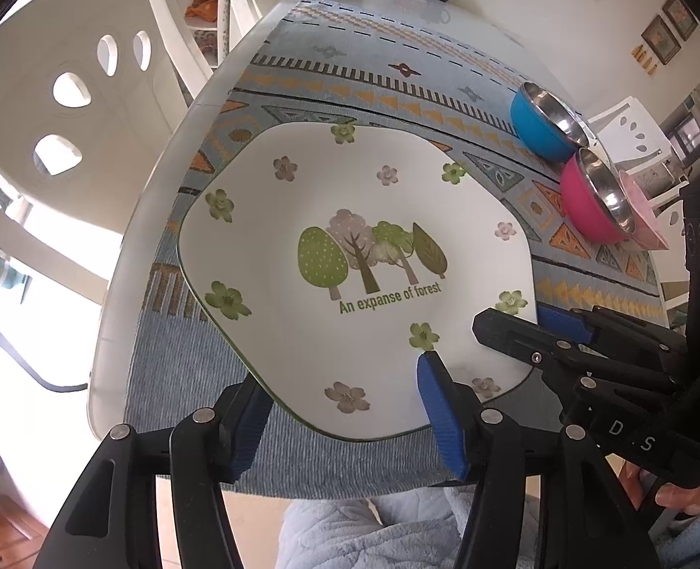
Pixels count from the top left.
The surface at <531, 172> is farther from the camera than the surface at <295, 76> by 1.6 in.
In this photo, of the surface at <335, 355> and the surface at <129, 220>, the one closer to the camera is the surface at <335, 355>.
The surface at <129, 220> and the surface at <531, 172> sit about 15.3 in from each other.
